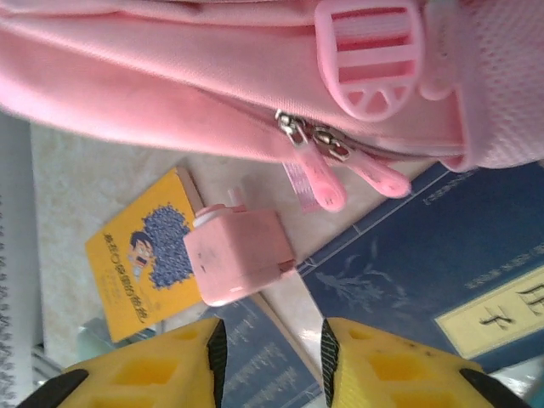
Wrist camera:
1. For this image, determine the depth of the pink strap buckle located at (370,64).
roughly 104 mm
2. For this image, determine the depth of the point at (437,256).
roughly 228 mm
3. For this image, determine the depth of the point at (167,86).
roughly 130 mm
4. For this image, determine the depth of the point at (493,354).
roughly 211 mm
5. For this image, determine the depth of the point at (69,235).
roughly 557 mm
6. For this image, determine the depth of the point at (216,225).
roughly 256 mm
